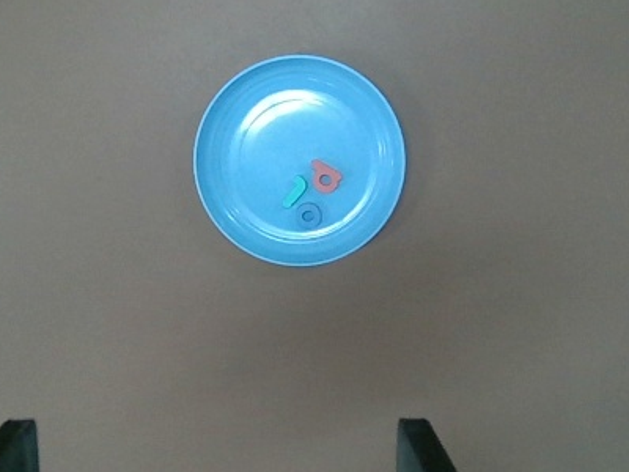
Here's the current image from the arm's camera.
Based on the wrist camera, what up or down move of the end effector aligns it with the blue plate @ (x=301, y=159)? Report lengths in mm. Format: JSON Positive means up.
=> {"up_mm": 65}
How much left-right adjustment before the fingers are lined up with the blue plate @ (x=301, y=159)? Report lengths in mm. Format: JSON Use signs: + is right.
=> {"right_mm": 51}
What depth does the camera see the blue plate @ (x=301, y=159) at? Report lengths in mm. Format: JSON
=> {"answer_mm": 586}
